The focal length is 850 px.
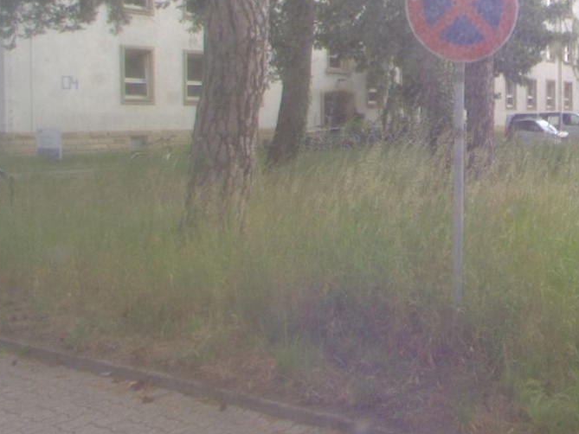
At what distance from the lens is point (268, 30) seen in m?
7.36

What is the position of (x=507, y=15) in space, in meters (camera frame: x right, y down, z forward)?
(1.12, -1.00, 4.26)

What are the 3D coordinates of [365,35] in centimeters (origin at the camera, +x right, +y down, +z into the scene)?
(275, -641, 3101)

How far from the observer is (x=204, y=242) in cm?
628

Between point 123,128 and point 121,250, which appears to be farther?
point 123,128

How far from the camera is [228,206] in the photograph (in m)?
7.23

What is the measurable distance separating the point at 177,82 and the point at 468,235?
32.4m

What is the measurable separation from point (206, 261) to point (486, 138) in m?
7.45

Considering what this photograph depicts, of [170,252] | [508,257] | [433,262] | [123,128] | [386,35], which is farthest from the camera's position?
[123,128]

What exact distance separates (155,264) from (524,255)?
245 centimetres

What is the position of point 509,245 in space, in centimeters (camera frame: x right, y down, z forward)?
(129, 17, 493)

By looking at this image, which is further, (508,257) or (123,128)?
(123,128)

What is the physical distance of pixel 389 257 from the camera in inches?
197

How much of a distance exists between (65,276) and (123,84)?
2934cm

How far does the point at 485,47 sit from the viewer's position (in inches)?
168

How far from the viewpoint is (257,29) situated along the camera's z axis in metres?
7.24

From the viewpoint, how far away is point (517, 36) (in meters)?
4.23

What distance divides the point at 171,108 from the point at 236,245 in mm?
31514

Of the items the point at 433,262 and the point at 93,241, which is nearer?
the point at 433,262

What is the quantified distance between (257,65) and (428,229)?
2300 millimetres

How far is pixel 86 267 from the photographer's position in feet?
22.8

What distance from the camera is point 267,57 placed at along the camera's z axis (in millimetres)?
7388

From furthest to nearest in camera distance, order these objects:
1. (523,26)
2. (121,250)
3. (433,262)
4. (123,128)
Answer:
(123,128) > (121,250) > (433,262) > (523,26)
